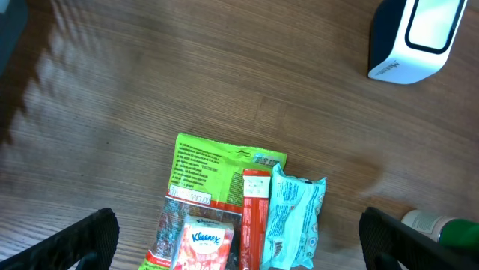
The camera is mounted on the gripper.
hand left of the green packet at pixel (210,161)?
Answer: No
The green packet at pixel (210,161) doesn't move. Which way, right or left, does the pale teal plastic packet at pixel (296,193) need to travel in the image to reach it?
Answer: Left
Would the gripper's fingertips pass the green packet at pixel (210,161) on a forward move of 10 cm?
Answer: No
